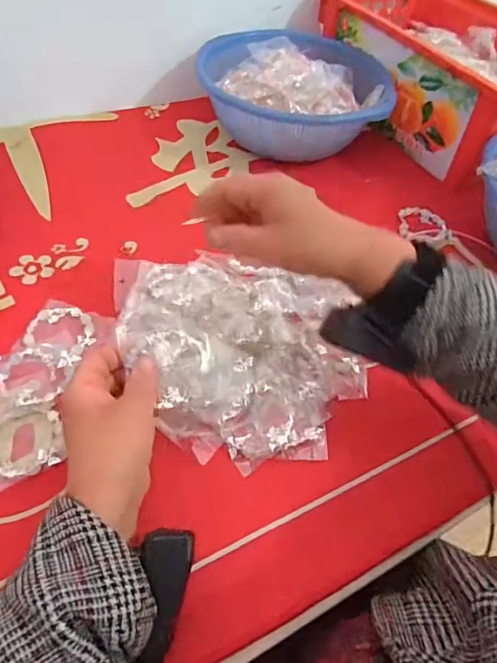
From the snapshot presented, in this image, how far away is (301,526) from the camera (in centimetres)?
33.7

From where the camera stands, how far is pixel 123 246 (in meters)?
0.49

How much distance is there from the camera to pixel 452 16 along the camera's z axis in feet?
2.27

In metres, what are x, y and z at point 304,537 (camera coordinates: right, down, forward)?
(0.042, 0.155, 0.333)

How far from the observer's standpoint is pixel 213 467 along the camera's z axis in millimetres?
350

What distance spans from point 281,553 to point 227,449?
87 mm

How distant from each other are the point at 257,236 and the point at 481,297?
15.4 cm

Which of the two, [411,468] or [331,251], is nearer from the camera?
[331,251]

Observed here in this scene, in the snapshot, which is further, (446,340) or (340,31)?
(340,31)

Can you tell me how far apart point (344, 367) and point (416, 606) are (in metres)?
0.20

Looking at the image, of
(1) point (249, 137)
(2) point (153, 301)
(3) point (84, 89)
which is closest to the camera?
(2) point (153, 301)

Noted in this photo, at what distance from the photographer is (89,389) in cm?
29.8

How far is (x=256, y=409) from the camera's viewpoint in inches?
15.13

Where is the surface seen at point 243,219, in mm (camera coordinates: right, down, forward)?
(-4, -88, 349)

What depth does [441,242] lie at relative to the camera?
543 mm

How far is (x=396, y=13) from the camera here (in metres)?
0.73

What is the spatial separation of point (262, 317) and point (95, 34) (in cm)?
68.1

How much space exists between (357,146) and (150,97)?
32.0 cm

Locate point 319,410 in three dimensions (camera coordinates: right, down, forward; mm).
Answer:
(60, 67, 374)

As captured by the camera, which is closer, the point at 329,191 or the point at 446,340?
the point at 446,340

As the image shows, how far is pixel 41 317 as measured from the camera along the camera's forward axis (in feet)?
1.38

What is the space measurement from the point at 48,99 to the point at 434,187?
65.9 cm

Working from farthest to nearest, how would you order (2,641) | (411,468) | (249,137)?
(249,137)
(411,468)
(2,641)
